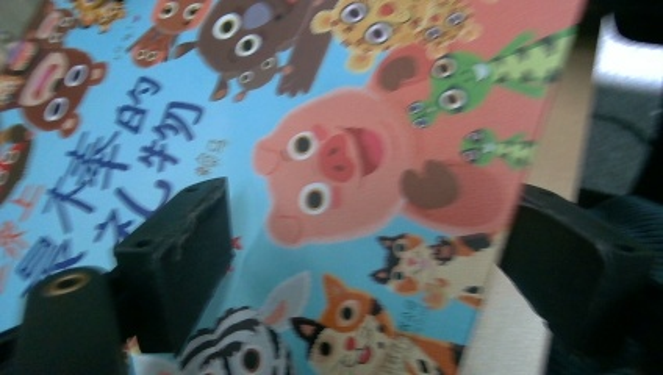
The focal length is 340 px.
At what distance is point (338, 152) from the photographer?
3.99 inches

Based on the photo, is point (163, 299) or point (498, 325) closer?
point (163, 299)

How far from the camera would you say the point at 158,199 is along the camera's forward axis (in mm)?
117

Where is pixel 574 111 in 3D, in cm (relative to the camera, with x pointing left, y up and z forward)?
(-12.8, 4.0, 17.8)

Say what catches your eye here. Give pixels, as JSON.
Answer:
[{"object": "cover", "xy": [352, 157]}]

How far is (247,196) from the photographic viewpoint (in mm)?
103

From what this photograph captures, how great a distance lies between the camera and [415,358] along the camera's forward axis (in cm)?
9.1

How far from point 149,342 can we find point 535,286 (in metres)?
0.08

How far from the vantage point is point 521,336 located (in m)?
0.13

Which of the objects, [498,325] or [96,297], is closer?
[96,297]

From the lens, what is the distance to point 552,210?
7.6 cm

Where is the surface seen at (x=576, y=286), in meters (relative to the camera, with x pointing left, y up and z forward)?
(-0.049, -0.020, 0.067)

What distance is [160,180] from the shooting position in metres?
0.12

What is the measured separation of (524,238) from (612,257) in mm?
20

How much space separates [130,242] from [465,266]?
7.6cm

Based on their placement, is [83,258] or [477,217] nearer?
[477,217]

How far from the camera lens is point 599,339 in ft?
0.21
